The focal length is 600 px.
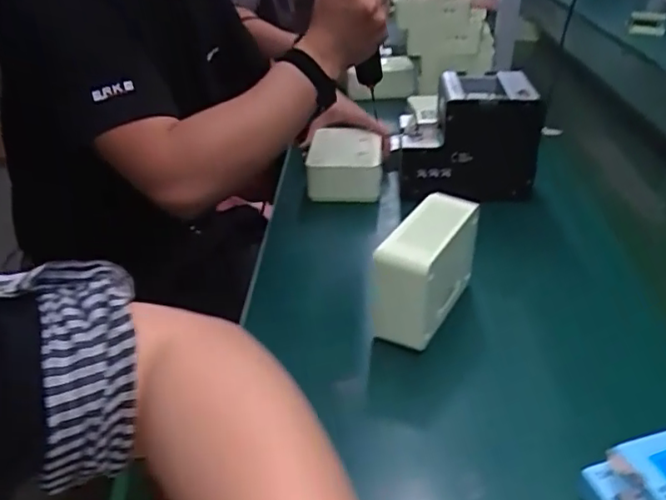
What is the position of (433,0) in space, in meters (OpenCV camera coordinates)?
(0.205, -0.509, 1.216)

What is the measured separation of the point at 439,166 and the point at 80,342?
2.104 ft

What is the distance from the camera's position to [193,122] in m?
0.64

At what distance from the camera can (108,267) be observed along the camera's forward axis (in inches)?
11.23

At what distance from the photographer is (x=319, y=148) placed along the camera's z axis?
98.1 centimetres

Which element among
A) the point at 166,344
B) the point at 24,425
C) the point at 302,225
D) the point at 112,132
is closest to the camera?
the point at 24,425

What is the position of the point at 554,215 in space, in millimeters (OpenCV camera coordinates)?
(299, -47, 797)

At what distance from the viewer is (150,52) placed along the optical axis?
0.83 metres

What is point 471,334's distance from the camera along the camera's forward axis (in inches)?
23.20

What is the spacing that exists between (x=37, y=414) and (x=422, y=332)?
0.40 m

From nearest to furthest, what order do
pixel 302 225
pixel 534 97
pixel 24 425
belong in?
pixel 24 425
pixel 534 97
pixel 302 225

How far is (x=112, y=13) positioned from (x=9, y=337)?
634 millimetres

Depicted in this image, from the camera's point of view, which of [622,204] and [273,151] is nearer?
[273,151]

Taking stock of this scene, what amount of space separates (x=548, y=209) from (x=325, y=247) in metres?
0.33

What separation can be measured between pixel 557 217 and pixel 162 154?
50.5 cm

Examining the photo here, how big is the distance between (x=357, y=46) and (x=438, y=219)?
0.28 meters

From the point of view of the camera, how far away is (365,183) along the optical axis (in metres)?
0.85

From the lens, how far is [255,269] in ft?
3.20

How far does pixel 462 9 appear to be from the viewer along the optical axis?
3.994 feet

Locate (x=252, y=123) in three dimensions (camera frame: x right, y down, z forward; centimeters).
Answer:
(-8.7, -13.7, 65.7)

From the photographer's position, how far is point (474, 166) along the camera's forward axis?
2.686 ft

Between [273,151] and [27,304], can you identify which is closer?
[27,304]

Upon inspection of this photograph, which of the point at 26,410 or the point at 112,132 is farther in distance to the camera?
the point at 112,132
